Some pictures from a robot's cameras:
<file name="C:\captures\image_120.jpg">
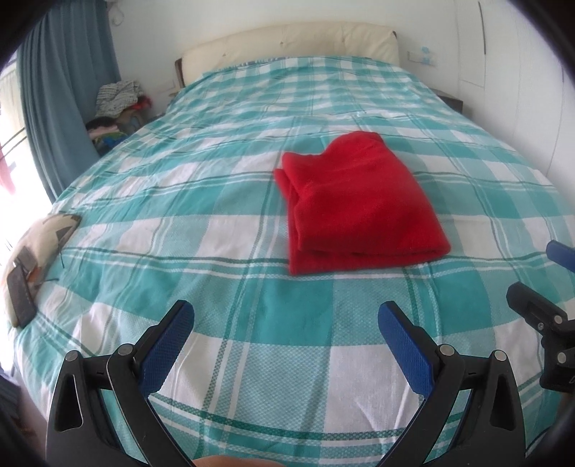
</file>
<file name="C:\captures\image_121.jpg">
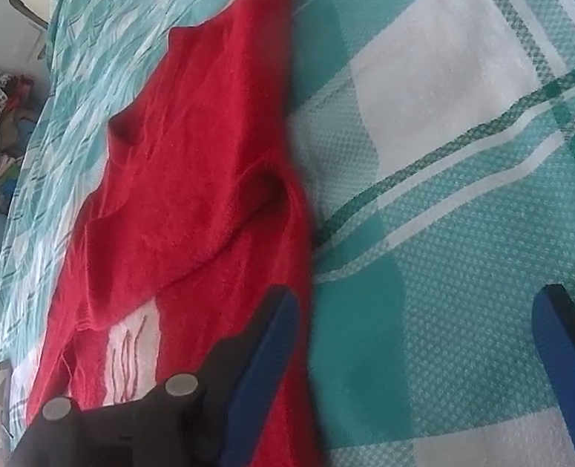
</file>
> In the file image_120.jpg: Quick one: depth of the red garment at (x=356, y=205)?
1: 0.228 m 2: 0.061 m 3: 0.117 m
1
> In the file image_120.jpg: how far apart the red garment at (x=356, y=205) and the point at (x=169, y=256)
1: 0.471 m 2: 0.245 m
2
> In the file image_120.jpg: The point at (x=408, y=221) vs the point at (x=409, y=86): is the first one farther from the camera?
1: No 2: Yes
1
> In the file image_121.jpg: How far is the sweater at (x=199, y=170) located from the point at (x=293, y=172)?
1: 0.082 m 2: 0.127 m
1
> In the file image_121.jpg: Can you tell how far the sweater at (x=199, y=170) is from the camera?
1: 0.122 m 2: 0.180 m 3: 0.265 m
3
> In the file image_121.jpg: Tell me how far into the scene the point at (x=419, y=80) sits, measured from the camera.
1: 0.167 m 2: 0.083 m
1
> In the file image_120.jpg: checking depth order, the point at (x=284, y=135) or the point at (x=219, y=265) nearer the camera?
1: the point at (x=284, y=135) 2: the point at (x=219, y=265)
2
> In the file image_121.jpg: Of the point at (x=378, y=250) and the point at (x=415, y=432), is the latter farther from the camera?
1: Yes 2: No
2
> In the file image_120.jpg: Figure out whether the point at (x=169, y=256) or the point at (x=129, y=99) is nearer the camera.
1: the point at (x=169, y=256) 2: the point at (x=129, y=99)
1
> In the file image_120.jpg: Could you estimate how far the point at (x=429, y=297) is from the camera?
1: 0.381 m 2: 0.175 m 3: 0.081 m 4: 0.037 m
2
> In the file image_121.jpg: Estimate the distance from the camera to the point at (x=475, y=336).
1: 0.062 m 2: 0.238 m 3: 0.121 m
3
